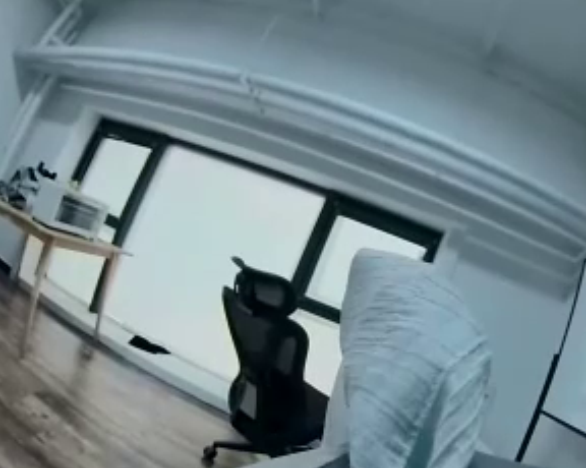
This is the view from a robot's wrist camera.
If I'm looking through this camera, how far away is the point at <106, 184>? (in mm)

2946 mm

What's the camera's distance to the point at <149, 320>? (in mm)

2542 mm

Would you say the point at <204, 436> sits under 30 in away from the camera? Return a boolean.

False

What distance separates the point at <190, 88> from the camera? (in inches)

89.8 in

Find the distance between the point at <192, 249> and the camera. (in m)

2.601 m

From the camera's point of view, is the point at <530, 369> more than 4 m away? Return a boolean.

False

